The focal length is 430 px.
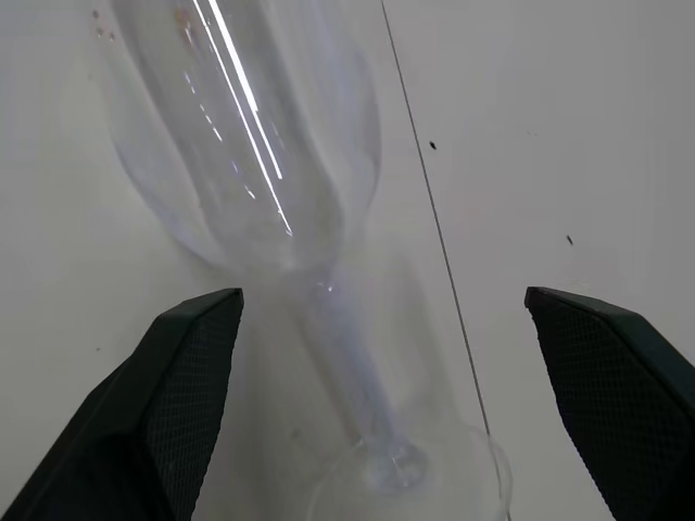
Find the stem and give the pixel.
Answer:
(342, 369)

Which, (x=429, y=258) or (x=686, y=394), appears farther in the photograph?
(x=429, y=258)

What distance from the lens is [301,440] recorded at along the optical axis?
14.0 cm

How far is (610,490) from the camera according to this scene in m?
0.074

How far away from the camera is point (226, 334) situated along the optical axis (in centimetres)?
8.9

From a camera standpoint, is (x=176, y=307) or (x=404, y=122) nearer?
(x=176, y=307)

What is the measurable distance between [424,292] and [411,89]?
0.093 m

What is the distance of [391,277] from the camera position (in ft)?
0.588

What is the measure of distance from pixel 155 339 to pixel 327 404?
9.1 centimetres

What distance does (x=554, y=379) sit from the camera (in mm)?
91

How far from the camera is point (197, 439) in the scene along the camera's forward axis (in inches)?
2.79

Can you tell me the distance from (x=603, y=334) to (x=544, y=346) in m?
0.023

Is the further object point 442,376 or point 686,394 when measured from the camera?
point 442,376

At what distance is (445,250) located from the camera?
0.645 ft

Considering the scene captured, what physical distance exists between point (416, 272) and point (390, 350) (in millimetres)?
36

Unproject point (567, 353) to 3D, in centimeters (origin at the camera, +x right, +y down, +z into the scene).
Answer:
(4.5, 1.9, 8.4)

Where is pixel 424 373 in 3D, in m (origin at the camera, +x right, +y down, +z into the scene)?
(0.035, 0.049, 0.181)

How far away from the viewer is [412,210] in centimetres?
18.9
